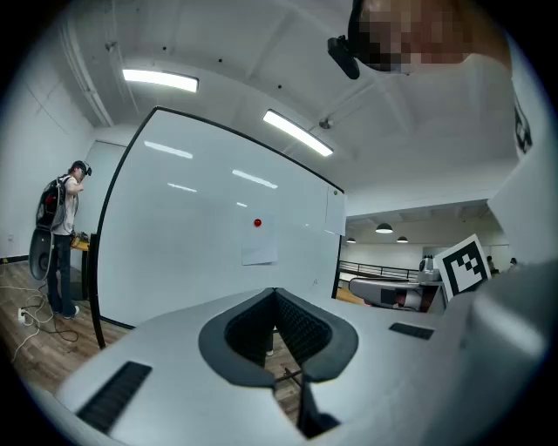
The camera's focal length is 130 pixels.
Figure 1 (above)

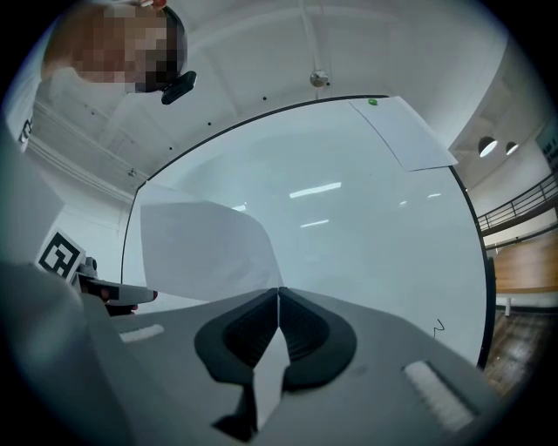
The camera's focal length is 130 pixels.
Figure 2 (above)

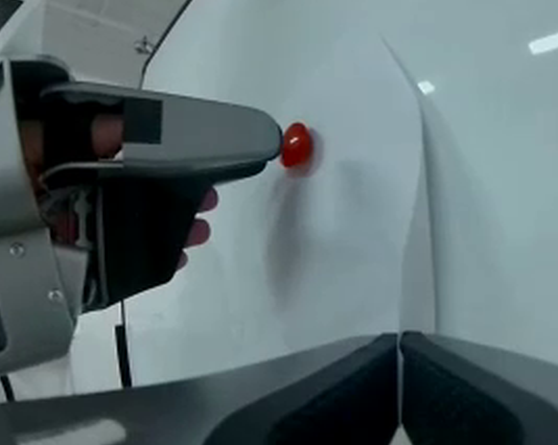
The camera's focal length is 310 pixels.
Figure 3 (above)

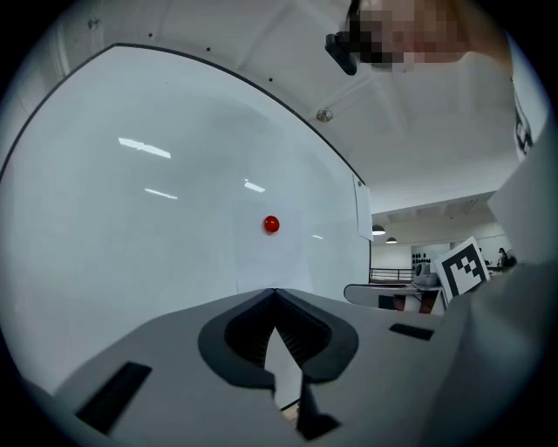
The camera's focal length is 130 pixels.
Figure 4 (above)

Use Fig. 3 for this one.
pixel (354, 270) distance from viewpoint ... 0.17 m
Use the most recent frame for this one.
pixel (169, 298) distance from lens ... 0.12 m
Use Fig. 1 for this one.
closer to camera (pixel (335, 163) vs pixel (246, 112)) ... Pixel (246, 112)
